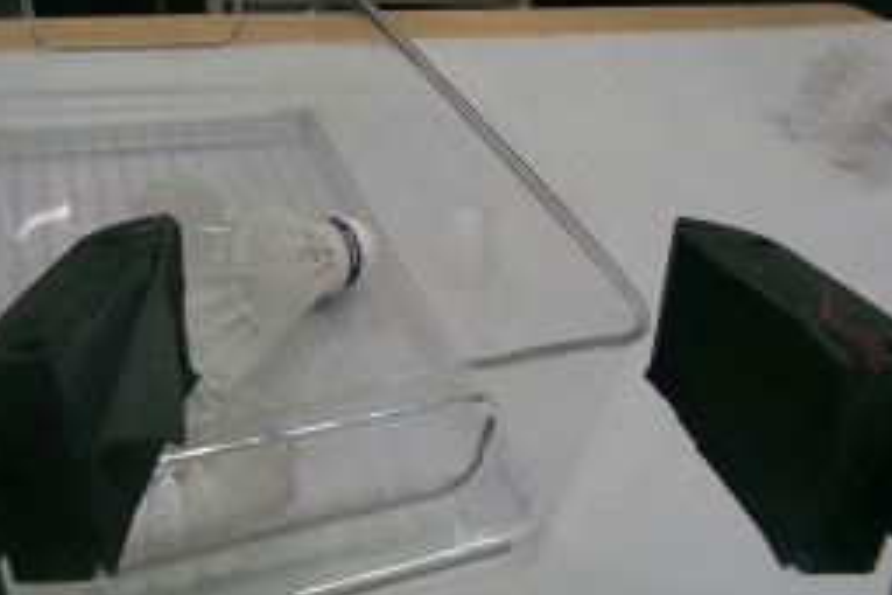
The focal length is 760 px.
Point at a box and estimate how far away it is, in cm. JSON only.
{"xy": [92, 64], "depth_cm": 39.6}
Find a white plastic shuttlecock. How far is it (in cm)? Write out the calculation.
Position in the image: (855, 106)
Edge pixels: (827, 50), (881, 148)
Size in the image = sqrt((881 - 827)^2 + (148 - 50)^2) = 112 px
True size ≈ 6.1 cm
Depth = focal length * true size / size in the image = 760 * 6.1 / 112 = 41.4 cm
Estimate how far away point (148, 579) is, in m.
0.15
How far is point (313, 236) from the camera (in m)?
0.24
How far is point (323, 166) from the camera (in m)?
0.34
